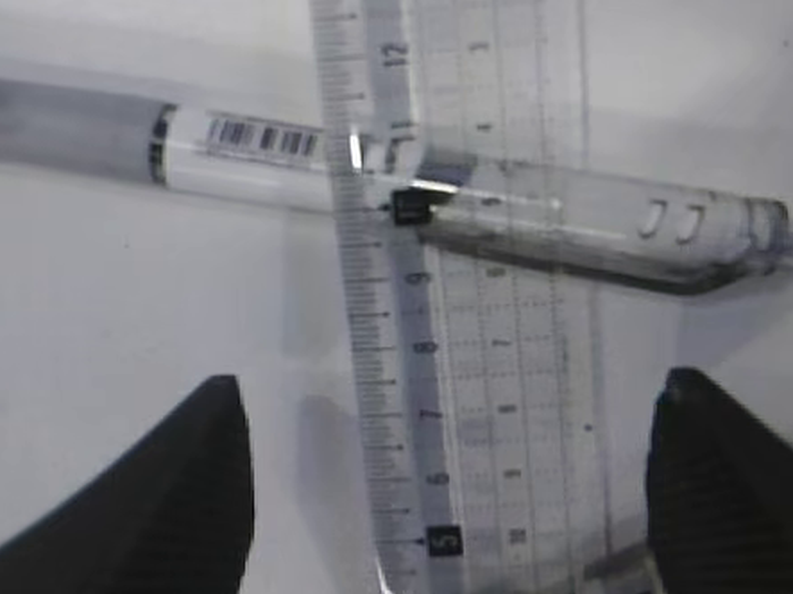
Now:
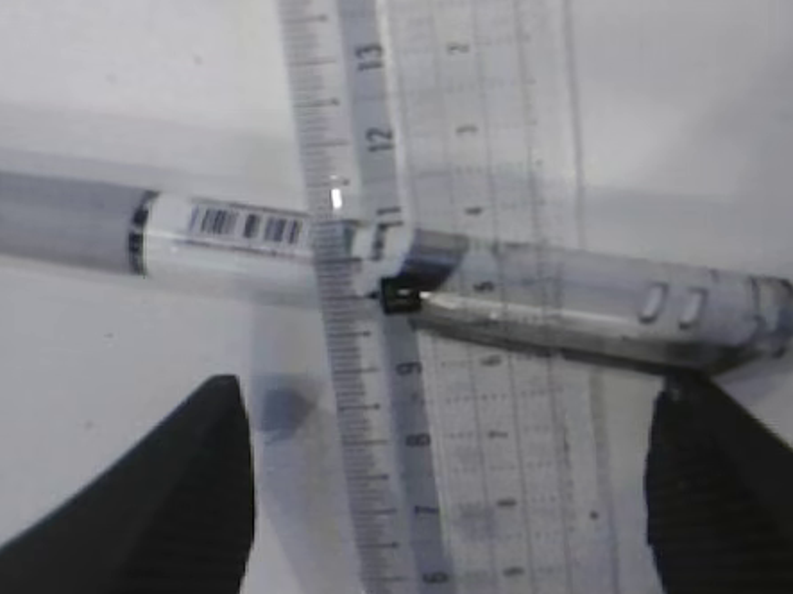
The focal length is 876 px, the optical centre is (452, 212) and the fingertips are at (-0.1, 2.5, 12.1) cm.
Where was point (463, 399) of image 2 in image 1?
[468, 308]
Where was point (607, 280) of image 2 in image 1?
[609, 197]
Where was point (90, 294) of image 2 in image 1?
[109, 205]
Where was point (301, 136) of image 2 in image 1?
[319, 50]
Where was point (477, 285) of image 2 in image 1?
[484, 200]
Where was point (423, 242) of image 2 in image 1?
[434, 157]
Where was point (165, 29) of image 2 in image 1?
out of view
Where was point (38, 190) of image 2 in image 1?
[60, 101]
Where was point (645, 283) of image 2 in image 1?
[645, 200]
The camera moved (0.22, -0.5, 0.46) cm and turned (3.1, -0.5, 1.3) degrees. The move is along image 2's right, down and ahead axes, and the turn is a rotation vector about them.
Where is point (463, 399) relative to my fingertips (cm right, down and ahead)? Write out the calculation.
In image 1: (468, 308)
Lens distortion: small
Corrected for the turn = (468, 308) rotated by (-3.1, 0.5, -1.3) degrees = (479, 356)
Disparity in y = 356 - 399 = -43 px
Pixels from centre = 356 - 212 = 144 px
Depth = (focal length * move down - pixels from centre * move ahead) / disparity = (876 * (-0.5) - 144 * 0.46) / (-43) = (-438 - 66.24) / (-43) = -504.24 / (-43) = 11.7 cm
Right of the camera = (x - centre x) * depth / focal length = (463 - 452) * 11.7 / 876 = 0.1 cm
Down from the camera = (y - centre y) * depth / focal length = (399 - 212) * 11.7 / 876 = 2.5 cm
Offset = (right, down, depth) - fingertips = (0.1, 2.5, 11.7) - (-0.1, 2.5, 12.1) = (0.2, 0.0, -0.4) cm
Would the fingertips close on that exact spot? yes
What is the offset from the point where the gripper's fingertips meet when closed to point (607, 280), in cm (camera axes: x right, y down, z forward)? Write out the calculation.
In image 1: (609, 197)
Lens distortion: small
Corrected for the turn = (609, 197) rotated by (-3.1, 0.5, -1.3) degrees = (617, 241)
Disparity in y = 241 - 280 = -39 px
Pixels from centre = 241 - 212 = 29 px
Depth = (focal length * move down - pixels from centre * move ahead) / disparity = (876 * (-0.5) - 29 * 0.46) / (-39) = (-438 - 13.34) / (-39) = -451.34 / (-39) = 11.6 cm
Right of the camera = (x - centre x) * depth / focal length = (607 - 452) * 11.6 / 876 = 2.1 cm
Down from the camera = (y - centre y) * depth / focal length = (280 - 212) * 11.6 / 876 = 0.9 cm
Offset = (right, down, depth) - fingertips = (2.1, 0.9, 11.6) - (-0.1, 2.5, 12.1) = (2.2, -1.6, -0.5) cm
Would the fingertips close on that exact spot? maybe
